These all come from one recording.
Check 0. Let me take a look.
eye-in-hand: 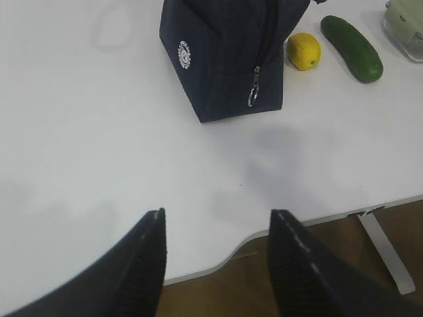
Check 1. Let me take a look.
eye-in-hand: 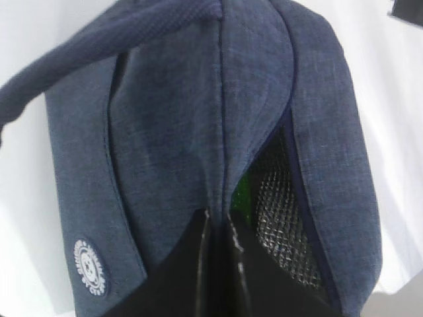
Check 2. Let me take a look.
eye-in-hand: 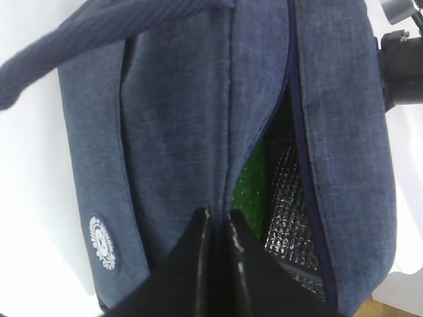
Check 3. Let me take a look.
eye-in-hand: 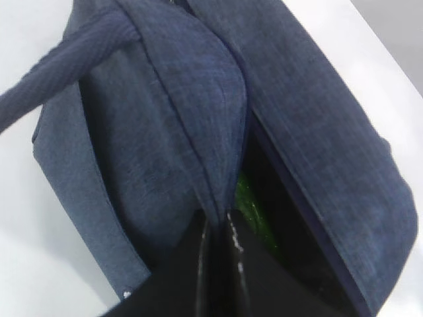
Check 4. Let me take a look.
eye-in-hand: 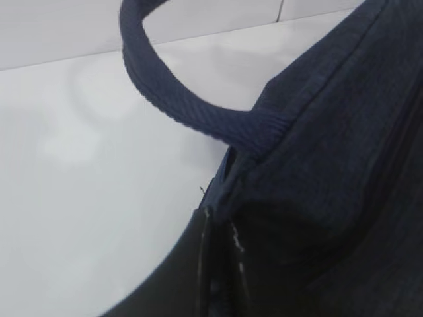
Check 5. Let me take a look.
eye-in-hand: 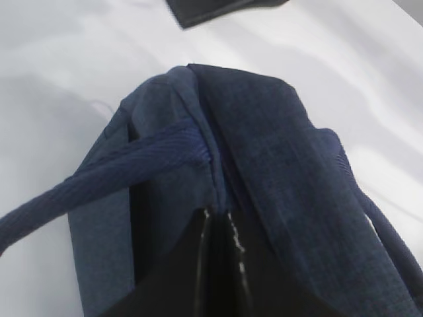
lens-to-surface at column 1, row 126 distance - 293 mm
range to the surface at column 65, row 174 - 292 mm
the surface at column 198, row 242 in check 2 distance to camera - 98 mm
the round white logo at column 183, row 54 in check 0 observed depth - 401 mm
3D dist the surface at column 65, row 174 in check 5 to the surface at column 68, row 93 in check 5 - 86 mm
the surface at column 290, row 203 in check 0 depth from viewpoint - 348 mm
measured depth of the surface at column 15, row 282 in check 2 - 216 mm
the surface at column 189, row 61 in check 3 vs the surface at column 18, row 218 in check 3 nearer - the surface at column 189, row 61 in check 3
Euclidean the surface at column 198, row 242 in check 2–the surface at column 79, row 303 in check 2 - 183 mm
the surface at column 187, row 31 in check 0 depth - 376 mm
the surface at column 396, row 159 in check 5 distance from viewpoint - 469 mm
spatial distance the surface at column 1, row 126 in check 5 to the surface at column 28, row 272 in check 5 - 131 mm
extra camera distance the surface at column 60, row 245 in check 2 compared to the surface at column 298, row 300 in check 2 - 159 mm
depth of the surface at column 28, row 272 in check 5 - 252 mm
